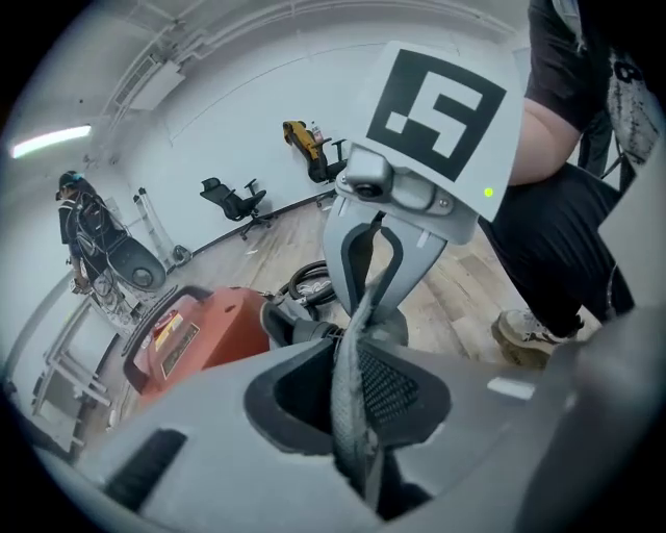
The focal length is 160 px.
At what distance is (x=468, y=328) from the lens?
39.9cm

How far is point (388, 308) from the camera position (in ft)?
0.417

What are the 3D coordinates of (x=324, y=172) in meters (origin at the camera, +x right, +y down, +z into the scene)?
(-0.158, -1.078, 1.674)

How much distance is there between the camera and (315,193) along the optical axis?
2.353 metres

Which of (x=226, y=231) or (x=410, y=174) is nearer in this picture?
(x=410, y=174)

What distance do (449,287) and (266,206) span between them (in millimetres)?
2685

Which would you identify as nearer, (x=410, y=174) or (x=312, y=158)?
(x=410, y=174)

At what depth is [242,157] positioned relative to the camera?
74.55 inches

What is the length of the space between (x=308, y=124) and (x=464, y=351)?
2724 millimetres

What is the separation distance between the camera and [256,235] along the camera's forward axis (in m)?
1.956

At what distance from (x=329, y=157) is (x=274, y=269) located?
1.887 m

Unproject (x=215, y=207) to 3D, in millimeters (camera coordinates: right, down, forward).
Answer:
(-2172, -1020, 2306)

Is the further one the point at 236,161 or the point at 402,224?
the point at 236,161

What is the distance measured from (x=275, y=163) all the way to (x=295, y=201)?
65.4cm

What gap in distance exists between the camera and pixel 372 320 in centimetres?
13.9

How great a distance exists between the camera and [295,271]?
975mm

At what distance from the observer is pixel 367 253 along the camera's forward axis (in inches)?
6.38
